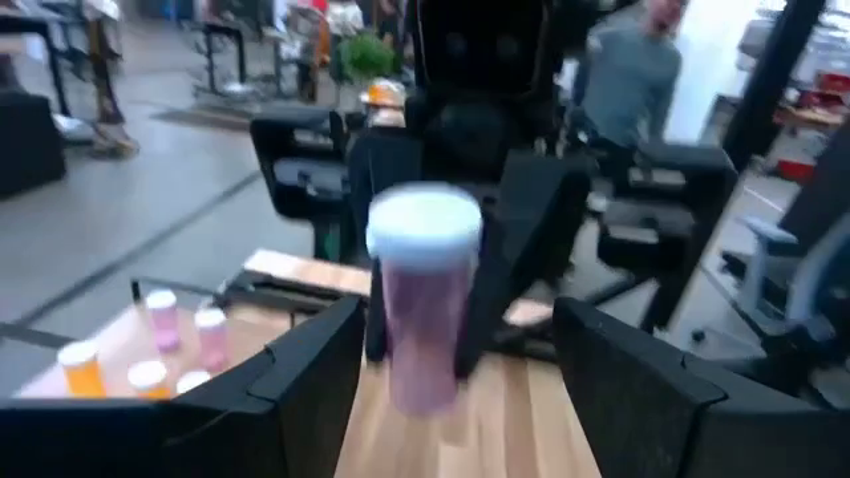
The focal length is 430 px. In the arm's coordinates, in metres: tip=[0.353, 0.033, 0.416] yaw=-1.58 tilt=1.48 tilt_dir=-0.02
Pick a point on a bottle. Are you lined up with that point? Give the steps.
Bottle: at (425, 306)
Spot straight below the gripper: (467, 317)
Gap right in the image ≈ -0.011 m
Gap up in the image ≈ -0.001 m
Image right, in the arm's axes = (cos(yaw), sin(yaw)) = (cos(-1.58), sin(-1.58)) = (-0.009, -1.000)
Image up, in the arm's axes = (-sin(yaw), cos(yaw)) = (1.000, -0.009)
Move = gap right * image right + gap up * image up = -0.011 * (-0.009, -1.000) + (-0.001) * (1.000, -0.009) = (-0.001, 0.011) m
Target = tip + move = (0.353, 0.033) + (-0.001, 0.011) = (0.352, 0.044) m
Length of the move = sqrt((-0.001)^2 + 0.011^2) = 0.011 m
Lined up (within 0.02 m)? 0.011 < 0.02, so yes
